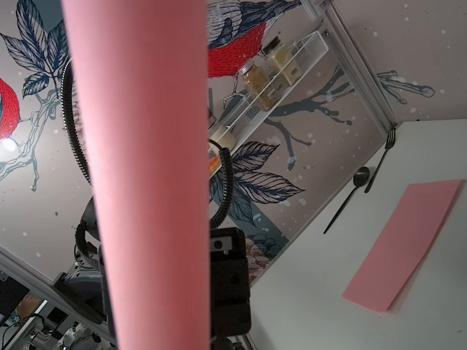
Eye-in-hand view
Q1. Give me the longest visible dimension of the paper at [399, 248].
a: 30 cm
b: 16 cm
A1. a

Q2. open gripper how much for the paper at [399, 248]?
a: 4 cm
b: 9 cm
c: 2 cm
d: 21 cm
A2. b

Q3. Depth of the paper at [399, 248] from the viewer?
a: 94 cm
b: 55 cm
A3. b

